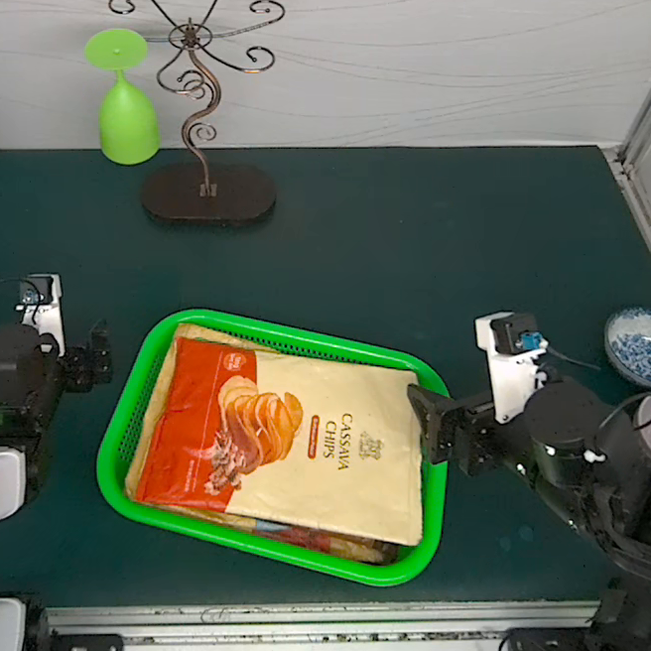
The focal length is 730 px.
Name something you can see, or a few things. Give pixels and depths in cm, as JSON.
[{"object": "brown Kettle chips bag", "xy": [339, 546], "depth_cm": 78.6}, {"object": "dark metal ornament stand", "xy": [177, 195], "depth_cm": 117.1}, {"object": "green plastic wine glass", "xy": [127, 141], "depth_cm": 98.7}]
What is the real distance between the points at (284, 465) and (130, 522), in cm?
17.3
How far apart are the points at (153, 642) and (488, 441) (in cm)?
43.0
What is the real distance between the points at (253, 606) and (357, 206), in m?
0.616
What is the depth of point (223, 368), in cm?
83.8
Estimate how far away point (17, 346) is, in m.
0.706
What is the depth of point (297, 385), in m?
0.837
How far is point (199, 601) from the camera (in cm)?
79.9
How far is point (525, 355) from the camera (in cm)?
62.4
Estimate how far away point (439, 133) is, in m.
1.262
